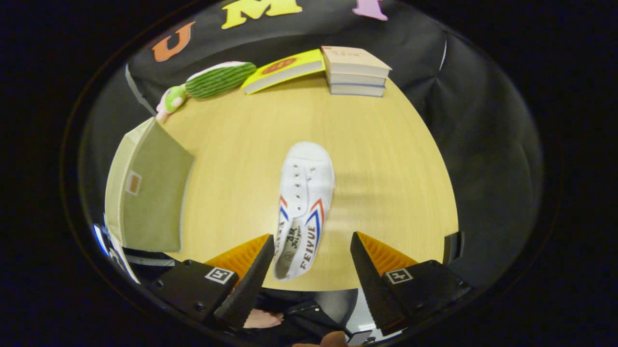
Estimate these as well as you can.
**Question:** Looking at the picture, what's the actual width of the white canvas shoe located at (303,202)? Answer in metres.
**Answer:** 0.070 m

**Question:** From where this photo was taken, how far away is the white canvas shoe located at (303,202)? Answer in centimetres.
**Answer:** 21.8 cm

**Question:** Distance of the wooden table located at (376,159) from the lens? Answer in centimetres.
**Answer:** 29.9 cm

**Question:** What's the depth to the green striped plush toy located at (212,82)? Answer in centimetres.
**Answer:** 34.5 cm

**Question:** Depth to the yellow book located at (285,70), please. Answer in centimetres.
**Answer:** 33.9 cm

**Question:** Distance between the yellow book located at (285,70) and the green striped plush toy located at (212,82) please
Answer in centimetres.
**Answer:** 26.5 cm

